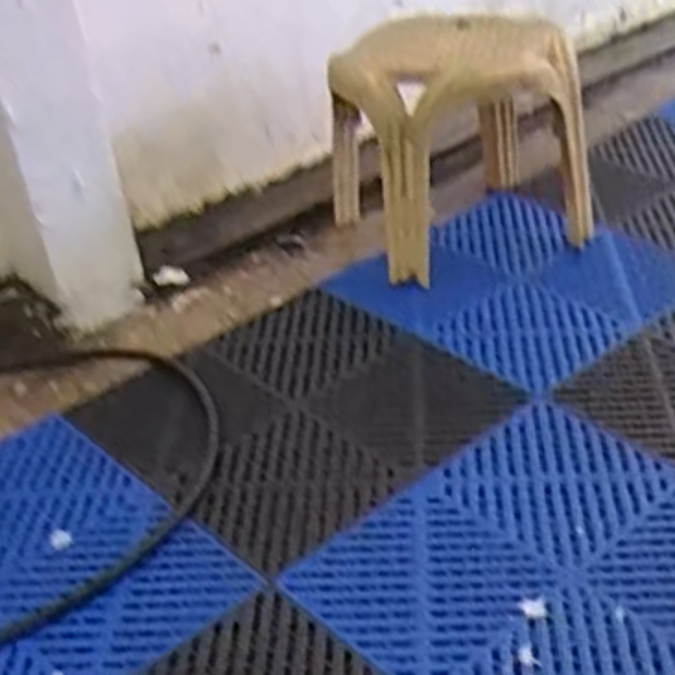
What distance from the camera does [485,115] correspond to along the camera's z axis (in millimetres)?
1601

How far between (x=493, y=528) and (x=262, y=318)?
18.44 inches

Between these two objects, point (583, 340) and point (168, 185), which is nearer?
point (583, 340)

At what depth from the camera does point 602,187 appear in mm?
1576

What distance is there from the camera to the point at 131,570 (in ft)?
3.14

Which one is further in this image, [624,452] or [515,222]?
[515,222]

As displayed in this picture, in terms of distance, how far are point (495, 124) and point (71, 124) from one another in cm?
64.0

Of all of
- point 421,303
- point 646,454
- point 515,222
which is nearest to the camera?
point 646,454

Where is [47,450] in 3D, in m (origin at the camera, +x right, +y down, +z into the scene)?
(-0.310, 0.122, 1.115)

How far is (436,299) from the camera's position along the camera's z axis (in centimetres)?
133.9

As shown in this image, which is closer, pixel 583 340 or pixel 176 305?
pixel 583 340

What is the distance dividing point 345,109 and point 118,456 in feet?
2.15

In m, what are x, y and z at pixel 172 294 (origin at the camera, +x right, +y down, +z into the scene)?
(-0.228, -0.059, 1.446)

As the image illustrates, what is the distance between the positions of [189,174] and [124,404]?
52.0cm

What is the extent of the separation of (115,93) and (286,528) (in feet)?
2.26

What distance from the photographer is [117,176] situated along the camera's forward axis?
1.42 metres

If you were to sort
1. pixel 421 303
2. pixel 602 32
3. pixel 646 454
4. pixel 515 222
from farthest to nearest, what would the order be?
1. pixel 602 32
2. pixel 515 222
3. pixel 421 303
4. pixel 646 454

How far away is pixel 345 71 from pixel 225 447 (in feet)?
1.72

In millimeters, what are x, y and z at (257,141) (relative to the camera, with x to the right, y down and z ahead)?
(-131, -322, 1730)

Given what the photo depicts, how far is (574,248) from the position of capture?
1.44 meters

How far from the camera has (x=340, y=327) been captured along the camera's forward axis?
1301 millimetres

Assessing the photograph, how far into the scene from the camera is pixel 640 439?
1.08m

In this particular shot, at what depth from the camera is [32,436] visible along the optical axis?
1142 millimetres
